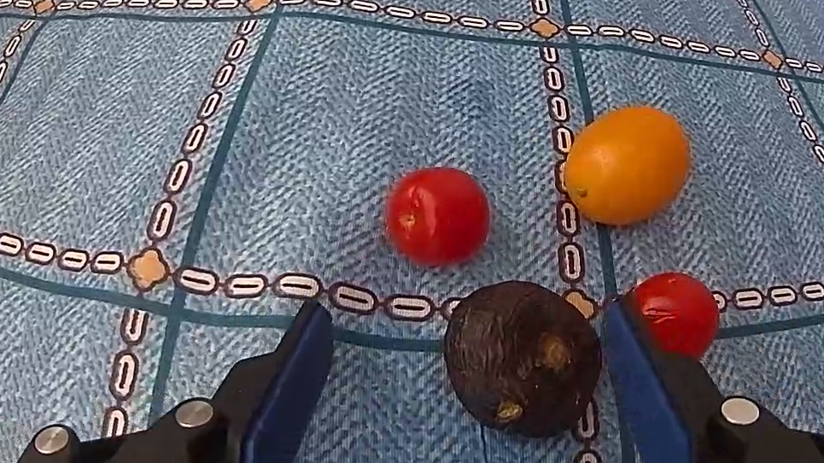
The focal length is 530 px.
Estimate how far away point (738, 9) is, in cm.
25.8
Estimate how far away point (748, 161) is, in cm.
19.3
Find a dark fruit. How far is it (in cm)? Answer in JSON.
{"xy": [522, 354], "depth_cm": 11.3}
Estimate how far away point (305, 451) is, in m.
0.11
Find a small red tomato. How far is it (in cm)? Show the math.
Pixel: (436, 208)
Opposite edges: (386, 216), (489, 216)
Size in the image = 489 - 386 = 103 px
Real size: about 2.8 cm
Depth = focal length * real size / size in the image = 530 * 2.8 / 103 = 14.4 cm
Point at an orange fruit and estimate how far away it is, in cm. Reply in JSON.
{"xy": [626, 166], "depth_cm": 14.9}
